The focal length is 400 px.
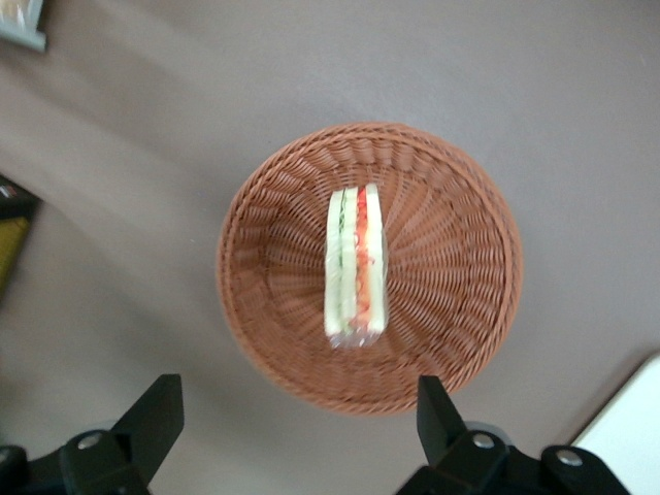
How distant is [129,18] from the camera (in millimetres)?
404

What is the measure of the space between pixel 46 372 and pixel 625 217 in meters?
0.691

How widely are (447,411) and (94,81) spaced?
0.473m

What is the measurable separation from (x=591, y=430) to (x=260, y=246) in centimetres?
43.3

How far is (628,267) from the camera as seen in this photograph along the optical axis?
42.0 centimetres

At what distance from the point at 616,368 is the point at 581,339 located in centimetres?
5.4

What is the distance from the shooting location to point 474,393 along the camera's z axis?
0.462m

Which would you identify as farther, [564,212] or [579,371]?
[579,371]

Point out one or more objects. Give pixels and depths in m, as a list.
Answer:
- sandwich (357, 267): 0.341 m
- tray (631, 433): 0.457 m
- basket (453, 259): 0.415 m

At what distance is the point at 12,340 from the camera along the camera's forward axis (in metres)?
0.490

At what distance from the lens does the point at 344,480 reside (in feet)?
1.636

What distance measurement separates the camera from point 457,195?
386mm

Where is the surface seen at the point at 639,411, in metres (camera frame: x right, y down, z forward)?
(0.346, 0.180, 0.450)

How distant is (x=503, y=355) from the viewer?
17.72 inches

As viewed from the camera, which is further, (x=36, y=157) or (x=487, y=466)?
(x=36, y=157)

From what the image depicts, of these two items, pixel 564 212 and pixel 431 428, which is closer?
pixel 431 428

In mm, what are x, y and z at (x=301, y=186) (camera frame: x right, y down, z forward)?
(-32, -69, 412)

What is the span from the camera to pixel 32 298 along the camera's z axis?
0.477 meters
